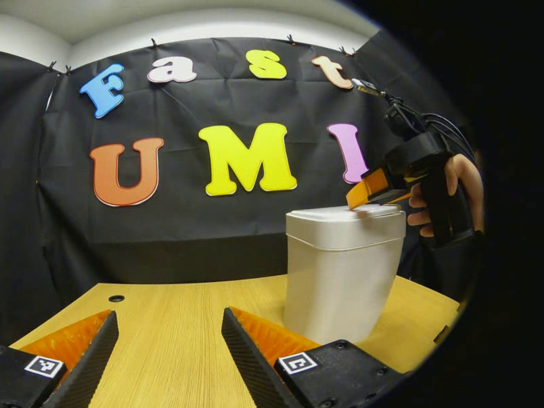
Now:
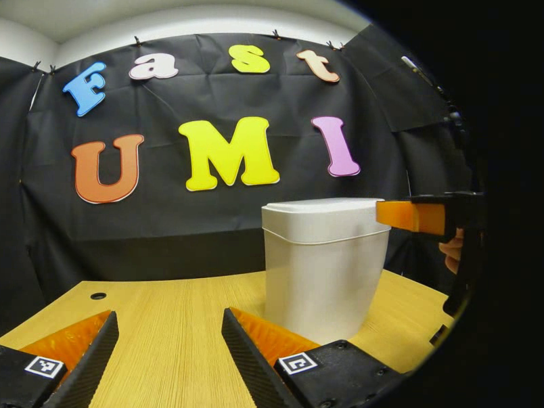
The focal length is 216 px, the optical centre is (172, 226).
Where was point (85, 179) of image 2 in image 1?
[104, 181]
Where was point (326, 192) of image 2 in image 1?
[342, 199]
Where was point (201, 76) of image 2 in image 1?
[220, 81]
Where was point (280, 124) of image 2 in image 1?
[297, 131]
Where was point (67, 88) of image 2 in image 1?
[84, 89]
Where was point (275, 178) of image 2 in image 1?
[293, 185]
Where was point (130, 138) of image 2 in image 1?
[150, 141]
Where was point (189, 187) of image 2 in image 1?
[208, 191]
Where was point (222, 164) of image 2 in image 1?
[242, 169]
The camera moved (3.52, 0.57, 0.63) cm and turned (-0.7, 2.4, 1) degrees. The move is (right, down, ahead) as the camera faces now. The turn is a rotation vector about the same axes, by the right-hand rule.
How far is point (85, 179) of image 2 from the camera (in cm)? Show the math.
Same point in image 1: (104, 181)
Lens distortion: too large to triangulate
Depth ≈ 72.6 cm
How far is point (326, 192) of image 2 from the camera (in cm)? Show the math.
Same point in image 1: (342, 199)
Lens distortion: too large to triangulate
Depth ≈ 64.4 cm
